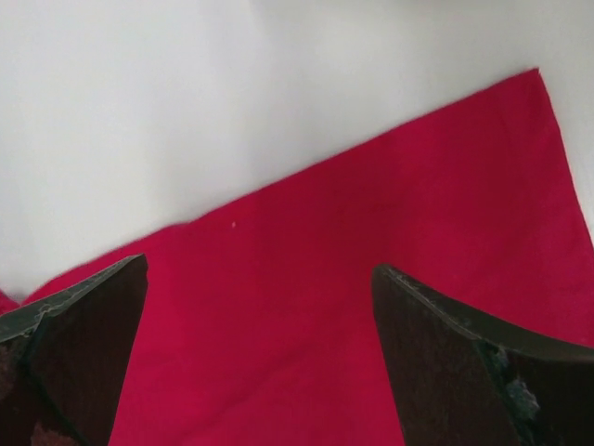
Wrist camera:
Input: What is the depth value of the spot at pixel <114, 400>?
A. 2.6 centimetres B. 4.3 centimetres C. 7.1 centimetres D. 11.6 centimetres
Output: D.
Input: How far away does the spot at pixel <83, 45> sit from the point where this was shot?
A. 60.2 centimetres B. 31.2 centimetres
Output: B.
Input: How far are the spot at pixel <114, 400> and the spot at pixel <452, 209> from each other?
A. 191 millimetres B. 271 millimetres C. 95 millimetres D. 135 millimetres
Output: A.
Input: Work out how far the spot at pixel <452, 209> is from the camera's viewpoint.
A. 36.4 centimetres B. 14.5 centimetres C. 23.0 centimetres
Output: C.
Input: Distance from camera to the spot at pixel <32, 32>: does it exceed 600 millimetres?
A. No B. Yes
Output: A.
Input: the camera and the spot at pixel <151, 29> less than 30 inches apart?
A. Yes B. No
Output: A.
